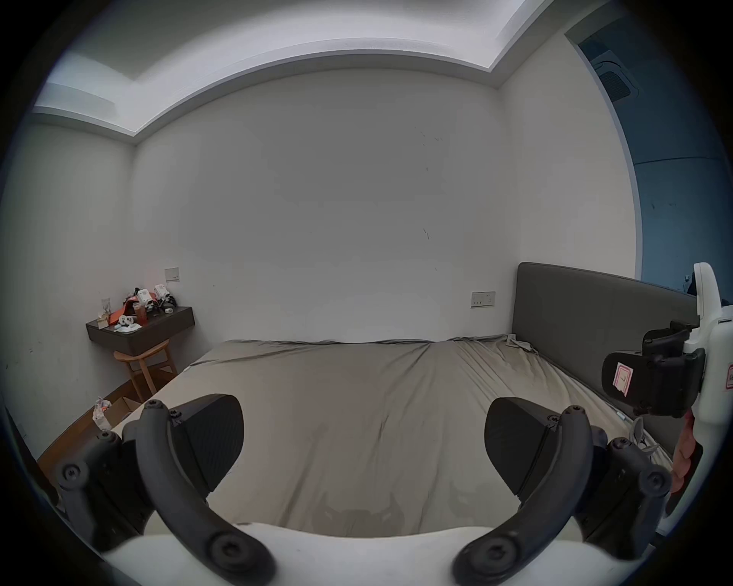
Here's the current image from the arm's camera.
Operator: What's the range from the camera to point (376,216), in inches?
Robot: ~45.2in
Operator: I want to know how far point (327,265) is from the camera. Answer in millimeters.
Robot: ~1197mm
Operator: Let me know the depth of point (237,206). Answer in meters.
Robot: ~1.112m
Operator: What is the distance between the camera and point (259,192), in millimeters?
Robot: ~1101mm
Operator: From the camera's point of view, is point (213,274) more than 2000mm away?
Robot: no
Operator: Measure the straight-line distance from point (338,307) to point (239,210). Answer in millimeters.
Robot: ~859mm
